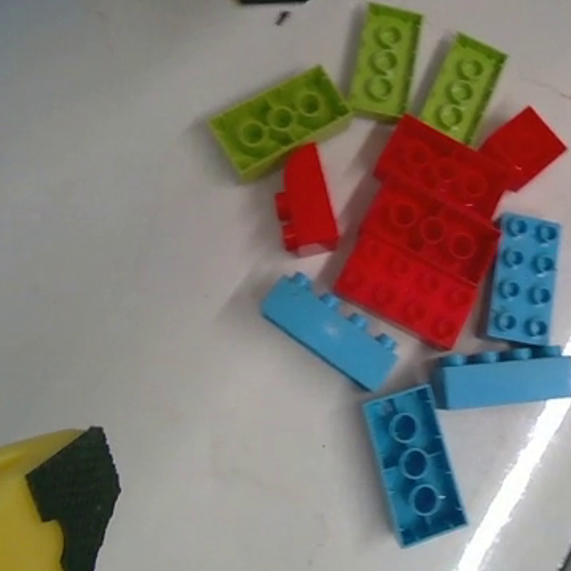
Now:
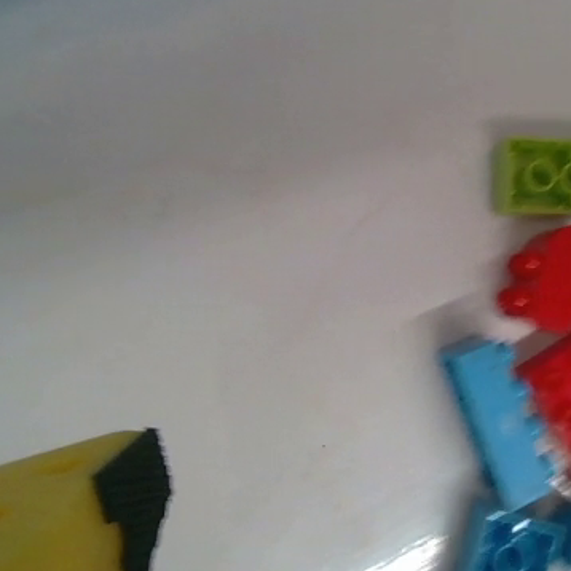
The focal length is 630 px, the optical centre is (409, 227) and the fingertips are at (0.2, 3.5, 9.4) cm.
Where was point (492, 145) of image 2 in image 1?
[205, 134]
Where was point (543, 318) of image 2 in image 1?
[316, 235]
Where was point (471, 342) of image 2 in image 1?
[272, 287]
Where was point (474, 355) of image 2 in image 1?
[274, 292]
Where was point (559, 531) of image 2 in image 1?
[426, 381]
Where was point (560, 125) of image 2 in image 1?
[256, 87]
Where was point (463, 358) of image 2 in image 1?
[266, 300]
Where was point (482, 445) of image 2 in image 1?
[326, 357]
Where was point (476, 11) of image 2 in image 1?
[136, 41]
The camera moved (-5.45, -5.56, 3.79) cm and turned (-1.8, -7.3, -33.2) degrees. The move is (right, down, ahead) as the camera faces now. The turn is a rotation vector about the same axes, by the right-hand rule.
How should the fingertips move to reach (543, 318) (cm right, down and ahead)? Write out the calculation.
Match in image 1: (316, 235)
Lens distortion: small
Corrected for the turn = (316, 235) rotated by (1.8, 7.3, 33.2) degrees = (409, 187)
Parallax in x = 409 - 543 = -134 px
Pixels from centre = 409 - 409 = 0 px
Depth = (focal length * move right - pixels from centre * move ahead) / parallax = (630 * (-5.45) - 0 * 3.79) / (-134) = (-3433.5 - 0) / (-134) = -3433.5 / (-134) = 25.6 cm
Right of the camera = (x - centre x) * depth / focal length = (543 - 409) * 25.6 / 630 = 5.4 cm
Down from the camera = (y - centre y) * depth / focal length = (318 - 227) * 25.6 / 630 = 3.7 cm
Offset = (right, down, depth) - fingertips = (5.4, 3.7, 25.6) - (0.2, 3.5, 9.4) = (5.2, 0.2, 16.2) cm
Between the fingers? no
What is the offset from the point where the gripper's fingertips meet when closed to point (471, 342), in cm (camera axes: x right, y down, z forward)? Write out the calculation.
Match in image 1: (272, 287)
Lens distortion: small
Corrected for the turn = (272, 287) rotated by (1.8, 7.3, 33.2) degrees = (345, 207)
Parallax in y = 207 - 342 = -135 px
Pixels from centre = 207 - 227 = -20 px
Depth = (focal length * move down - pixels from centre * move ahead) / parallax = (630 * (-5.56) - (-20) * 3.79) / (-135) = (-3502.8 - (-75.8)) / (-135) = -3427 / (-135) = 25.4 cm
Right of the camera = (x - centre x) * depth / focal length = (471 - 409) * 25.4 / 630 = 2.5 cm
Down from the camera = (y - centre y) * depth / focal length = (342 - 227) * 25.4 / 630 = 4.6 cm
Offset = (right, down, depth) - fingertips = (2.5, 4.6, 25.4) - (0.2, 3.5, 9.4) = (2.3, 1.1, 16.0) cm
Between the fingers? no
